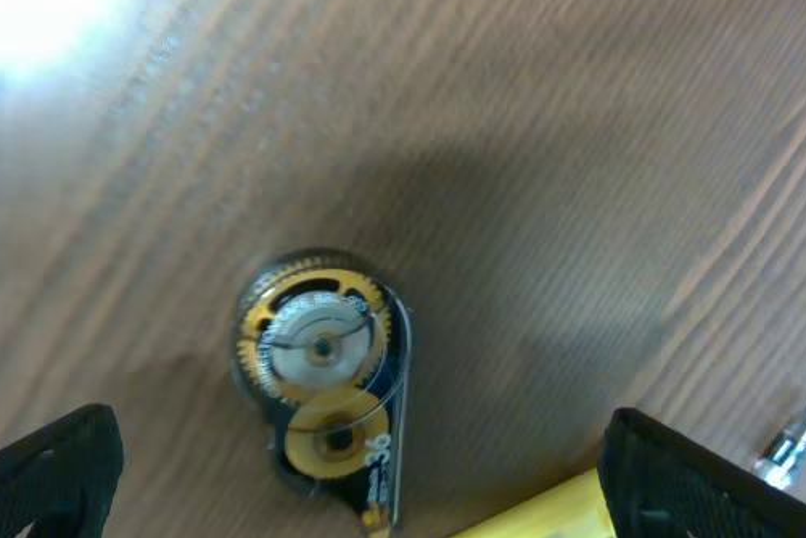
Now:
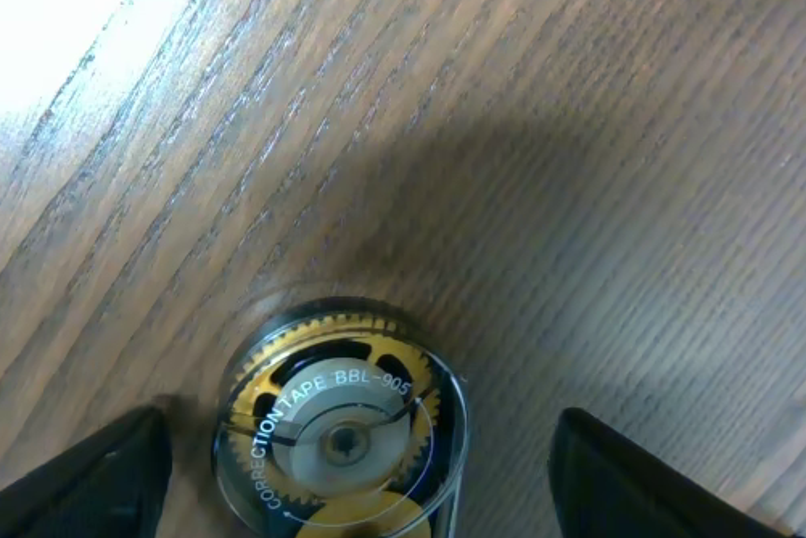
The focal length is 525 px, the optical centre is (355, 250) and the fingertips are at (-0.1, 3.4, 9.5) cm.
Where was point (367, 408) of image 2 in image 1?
[338, 321]
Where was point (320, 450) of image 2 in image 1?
[307, 354]
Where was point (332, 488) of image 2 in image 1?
[315, 384]
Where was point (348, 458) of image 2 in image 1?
[325, 360]
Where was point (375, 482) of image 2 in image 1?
[345, 380]
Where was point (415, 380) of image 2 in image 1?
[371, 303]
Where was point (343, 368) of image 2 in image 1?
[320, 293]
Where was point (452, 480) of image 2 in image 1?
[402, 381]
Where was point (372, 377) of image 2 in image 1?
[340, 298]
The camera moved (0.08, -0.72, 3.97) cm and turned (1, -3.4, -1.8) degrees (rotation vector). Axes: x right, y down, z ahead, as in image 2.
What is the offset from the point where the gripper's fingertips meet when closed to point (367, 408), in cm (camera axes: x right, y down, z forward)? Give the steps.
Match in image 1: (338, 321)
Lens distortion: small
Without the rotation = (338, 321) rotated by (-1, 3.4, 1.8) degrees = (367, 330)
Disparity in y = 330 - 408 = -78 px
Pixels from centre = 330 - 250 = 80 px
Depth = (focal length * move down - pixels from centre * move ahead) / disparity = (525 * (-0.72) - 80 * 3.97) / (-78) = (-378 - 317.6) / (-78) = -695.6 / (-78) = 8.9 cm
Right of the camera = (x - centre x) * depth / focal length = (367 - 355) * 8.9 / 525 = 0.2 cm
Down from the camera = (y - centre y) * depth / focal length = (408 - 250) * 8.9 / 525 = 2.7 cm
From the fingertips = (right, down, depth) - fingertips = (0.2, 2.7, 8.9) - (-0.1, 3.4, 9.5) = (0.3, -0.7, -0.6) cm
Would the fingertips close on that exact spot? yes
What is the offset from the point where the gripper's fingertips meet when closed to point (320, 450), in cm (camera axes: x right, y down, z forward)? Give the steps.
Match in image 1: (307, 354)
Lens distortion: small
Without the rotation = (307, 354) rotated by (-1, 3.4, 1.8) degrees = (335, 362)
Disparity in y = 362 - 450 = -88 px
Pixels from centre = 362 - 250 = 112 px
Depth = (focal length * move down - pixels from centre * move ahead) / disparity = (525 * (-0.72) - 112 * 3.97) / (-88) = (-378 - 444.64) / (-88) = -822.64 / (-88) = 9.3 cm
Right of the camera = (x - centre x) * depth / focal length = (320 - 355) * 9.3 / 525 = -0.6 cm
Down from the camera = (y - centre y) * depth / focal length = (450 - 250) * 9.3 / 525 = 3.5 cm
From the fingertips = (right, down, depth) - fingertips = (-0.6, 3.5, 9.3) - (-0.1, 3.4, 9.5) = (-0.5, 0.1, -0.2) cm
Would the fingertips close on that exact spot? yes
